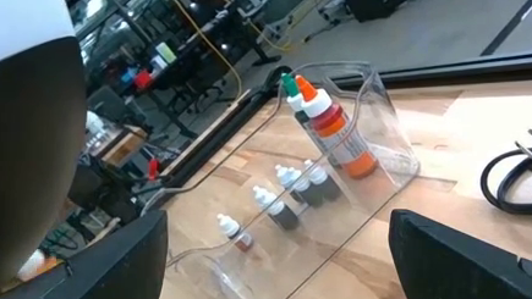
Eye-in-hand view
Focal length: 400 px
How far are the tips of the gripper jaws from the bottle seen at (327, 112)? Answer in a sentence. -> I'd put it at 11.1 in.
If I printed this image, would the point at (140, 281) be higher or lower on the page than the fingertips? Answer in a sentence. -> The point at (140, 281) is lower in the image.
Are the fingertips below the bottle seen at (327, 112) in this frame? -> Yes.
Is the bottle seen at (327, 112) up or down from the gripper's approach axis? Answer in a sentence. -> You'd move down.
